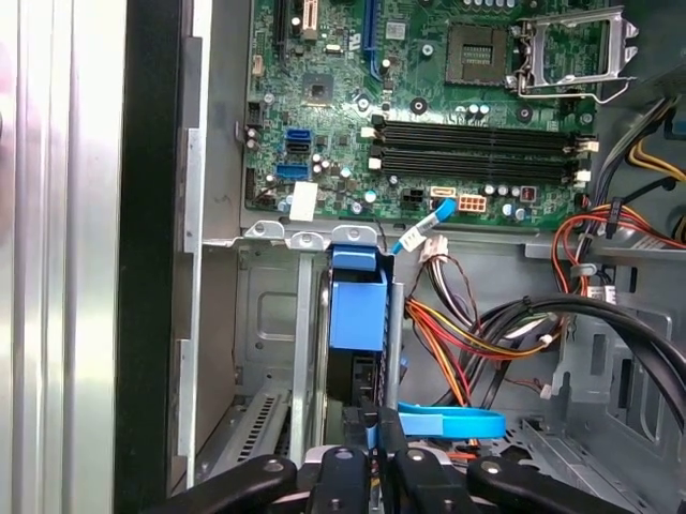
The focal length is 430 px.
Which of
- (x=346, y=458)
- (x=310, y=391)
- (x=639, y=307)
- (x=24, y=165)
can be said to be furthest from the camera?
(x=24, y=165)

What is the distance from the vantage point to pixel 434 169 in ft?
0.967

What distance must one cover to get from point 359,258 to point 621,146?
0.796 feet

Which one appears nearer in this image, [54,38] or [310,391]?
[310,391]

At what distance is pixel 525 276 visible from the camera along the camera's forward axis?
0.316 meters

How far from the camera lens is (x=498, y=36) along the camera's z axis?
0.294 m

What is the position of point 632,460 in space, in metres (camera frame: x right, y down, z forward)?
(0.167, 0.115, 0.242)

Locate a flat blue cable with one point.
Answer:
[450,421]

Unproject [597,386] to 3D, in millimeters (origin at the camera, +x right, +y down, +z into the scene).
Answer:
(161, 78, 265)

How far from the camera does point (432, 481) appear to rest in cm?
9.5

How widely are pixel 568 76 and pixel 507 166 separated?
0.070m

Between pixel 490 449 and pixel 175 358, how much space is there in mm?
228

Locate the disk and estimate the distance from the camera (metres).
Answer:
(356,311), 0.165 metres

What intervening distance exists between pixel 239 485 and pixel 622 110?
352 millimetres

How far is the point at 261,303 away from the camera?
0.321m

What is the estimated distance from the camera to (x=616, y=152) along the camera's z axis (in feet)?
0.949

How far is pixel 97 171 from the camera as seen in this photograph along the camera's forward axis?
317 millimetres

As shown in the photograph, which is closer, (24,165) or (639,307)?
(639,307)

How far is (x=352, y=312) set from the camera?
0.165m
